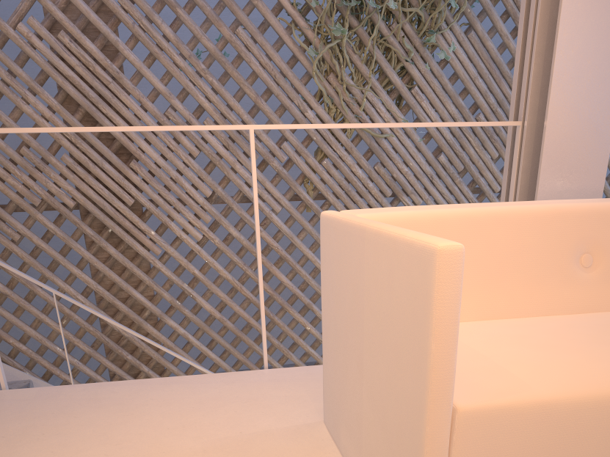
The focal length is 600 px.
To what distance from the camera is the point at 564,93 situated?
1.34 m

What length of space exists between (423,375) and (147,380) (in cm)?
90

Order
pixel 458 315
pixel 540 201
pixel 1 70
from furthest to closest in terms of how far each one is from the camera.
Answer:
pixel 1 70 → pixel 540 201 → pixel 458 315

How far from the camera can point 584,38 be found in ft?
4.38

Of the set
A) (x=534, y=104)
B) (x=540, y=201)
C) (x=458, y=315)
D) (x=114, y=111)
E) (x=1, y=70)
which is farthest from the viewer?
(x=114, y=111)

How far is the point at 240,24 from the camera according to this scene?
110 inches

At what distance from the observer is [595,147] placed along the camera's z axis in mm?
1361

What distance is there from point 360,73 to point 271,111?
412mm

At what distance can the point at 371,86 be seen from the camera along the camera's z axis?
2.91 m

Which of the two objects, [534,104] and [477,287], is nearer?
[477,287]

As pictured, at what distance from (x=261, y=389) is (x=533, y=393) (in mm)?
742

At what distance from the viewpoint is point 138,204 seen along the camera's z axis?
2.73m

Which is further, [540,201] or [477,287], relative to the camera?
[540,201]

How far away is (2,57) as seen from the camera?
250 cm

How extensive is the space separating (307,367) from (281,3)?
5.85ft

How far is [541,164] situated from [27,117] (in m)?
3.39

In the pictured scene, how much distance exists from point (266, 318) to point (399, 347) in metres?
3.74

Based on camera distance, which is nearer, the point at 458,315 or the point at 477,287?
the point at 458,315

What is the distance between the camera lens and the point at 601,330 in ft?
2.52

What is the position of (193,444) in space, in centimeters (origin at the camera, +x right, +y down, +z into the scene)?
(-19, 34, 95)

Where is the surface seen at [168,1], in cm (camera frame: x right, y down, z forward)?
(-49, -75, 265)

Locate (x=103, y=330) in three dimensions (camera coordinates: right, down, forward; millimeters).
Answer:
(-885, 423, 2692)

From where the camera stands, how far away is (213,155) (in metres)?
2.72
